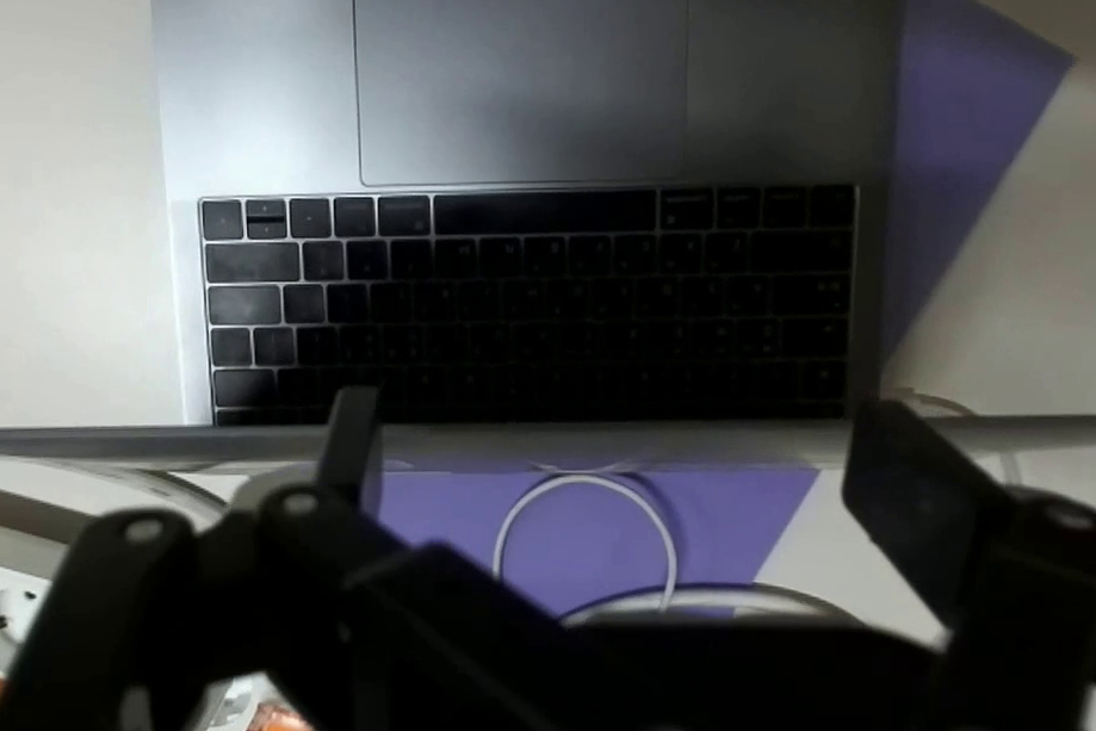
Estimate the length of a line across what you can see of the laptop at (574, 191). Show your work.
True size: about 30.4 cm
Edges: (169, 203), (887, 182)
Size in the image = sqrt((887 - 169)^2 + (203 - 182)^2) = 718 px
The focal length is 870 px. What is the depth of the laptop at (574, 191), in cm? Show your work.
Depth = focal length * true size / size in the image = 870 * 30.4 / 718 = 36.8 cm
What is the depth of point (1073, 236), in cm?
37.3
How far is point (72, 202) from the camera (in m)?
0.387
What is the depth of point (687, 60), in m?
0.360
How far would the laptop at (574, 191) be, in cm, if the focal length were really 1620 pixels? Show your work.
Depth = focal length * true size / size in the image = 1620 * 30.4 / 718 = 68.6 cm
